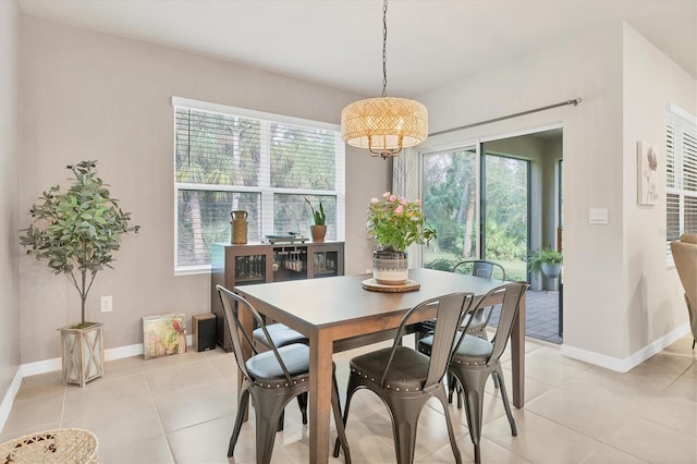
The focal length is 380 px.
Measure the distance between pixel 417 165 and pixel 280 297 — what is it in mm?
3513

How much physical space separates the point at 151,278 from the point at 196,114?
1603 mm

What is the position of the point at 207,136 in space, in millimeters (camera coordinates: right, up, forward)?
(-1392, 940, 3779)

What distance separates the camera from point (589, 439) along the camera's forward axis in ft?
6.91

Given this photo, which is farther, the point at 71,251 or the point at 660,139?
the point at 660,139

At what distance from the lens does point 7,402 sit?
92.9 inches

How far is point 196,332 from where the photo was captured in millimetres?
3502

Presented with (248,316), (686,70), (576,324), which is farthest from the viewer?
(686,70)

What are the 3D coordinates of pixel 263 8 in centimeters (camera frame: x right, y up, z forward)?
(-64, 167, 286)

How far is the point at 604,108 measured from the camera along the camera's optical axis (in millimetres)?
3156

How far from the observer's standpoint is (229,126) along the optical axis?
389 centimetres

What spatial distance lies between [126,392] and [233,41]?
2.94 meters

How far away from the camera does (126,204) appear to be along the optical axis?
3354 mm

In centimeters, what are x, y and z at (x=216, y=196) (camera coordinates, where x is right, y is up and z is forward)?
(-133, 36, 385)

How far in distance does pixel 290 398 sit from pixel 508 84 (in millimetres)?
3638

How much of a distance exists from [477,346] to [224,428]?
1528 millimetres

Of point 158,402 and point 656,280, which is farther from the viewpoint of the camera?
point 656,280

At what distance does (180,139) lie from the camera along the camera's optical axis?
12.0 ft

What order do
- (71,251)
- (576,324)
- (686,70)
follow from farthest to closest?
1. (686,70)
2. (576,324)
3. (71,251)

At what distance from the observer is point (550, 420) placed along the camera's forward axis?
2.31m

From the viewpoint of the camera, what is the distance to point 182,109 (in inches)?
143

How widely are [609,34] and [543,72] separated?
562 mm

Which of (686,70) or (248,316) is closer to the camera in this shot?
(248,316)
